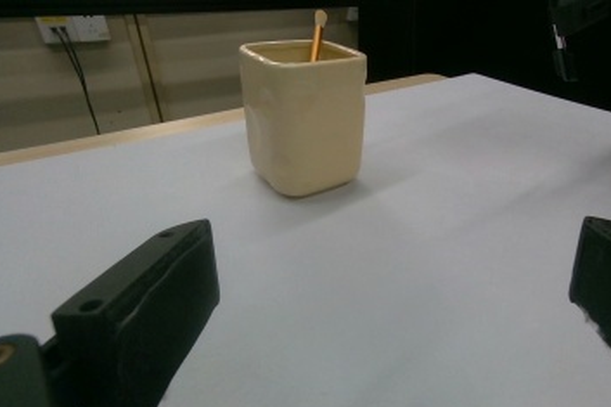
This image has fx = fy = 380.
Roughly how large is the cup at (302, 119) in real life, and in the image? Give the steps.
Physical size: about 13.7 cm
Endpoints: (302, 40), (302, 194)
Apparent size = 194 - 40 = 154 px
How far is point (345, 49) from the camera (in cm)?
30.5
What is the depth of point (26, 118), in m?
1.132
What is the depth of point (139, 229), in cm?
27.6
